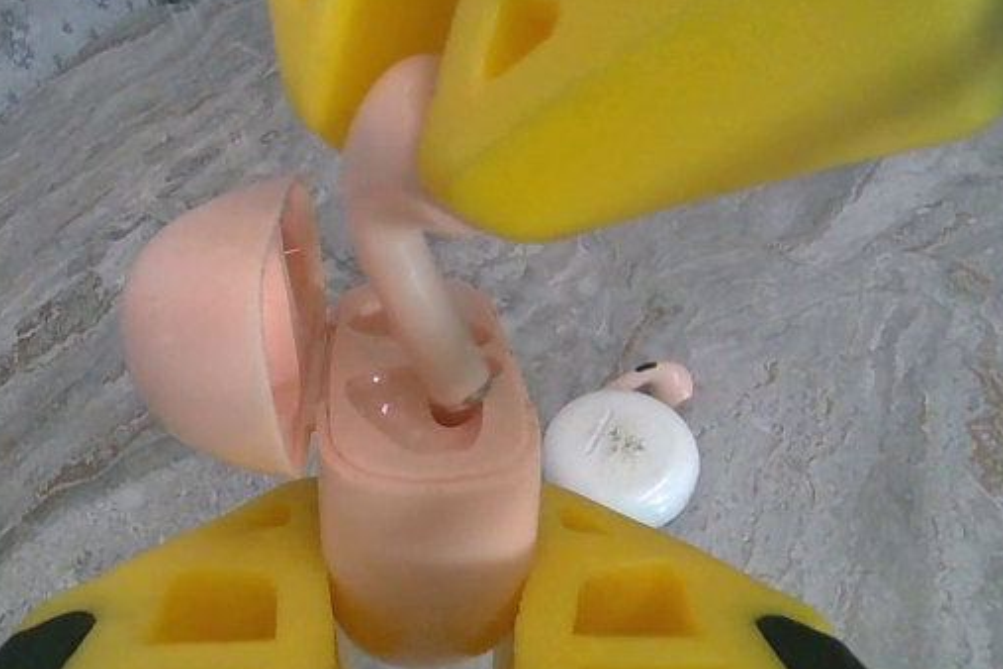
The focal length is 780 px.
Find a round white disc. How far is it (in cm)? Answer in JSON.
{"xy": [620, 454], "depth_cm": 24.3}
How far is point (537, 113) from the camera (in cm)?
4.8
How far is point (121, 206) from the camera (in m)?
0.466
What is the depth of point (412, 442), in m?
0.067
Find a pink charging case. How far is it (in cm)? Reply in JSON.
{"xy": [422, 511], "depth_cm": 6.1}
